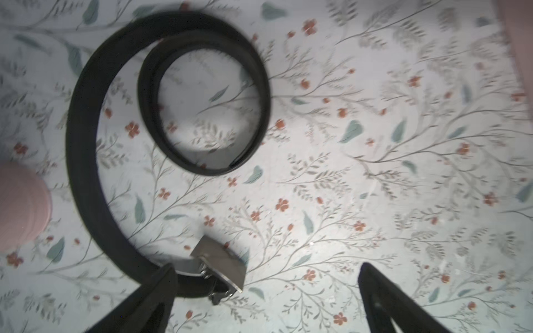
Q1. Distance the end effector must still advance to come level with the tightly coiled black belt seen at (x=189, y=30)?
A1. Roughly 16.7 centimetres.

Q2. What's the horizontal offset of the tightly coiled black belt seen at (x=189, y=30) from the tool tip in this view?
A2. 7.8 centimetres to the left to line up with the tightly coiled black belt seen at (x=189, y=30).

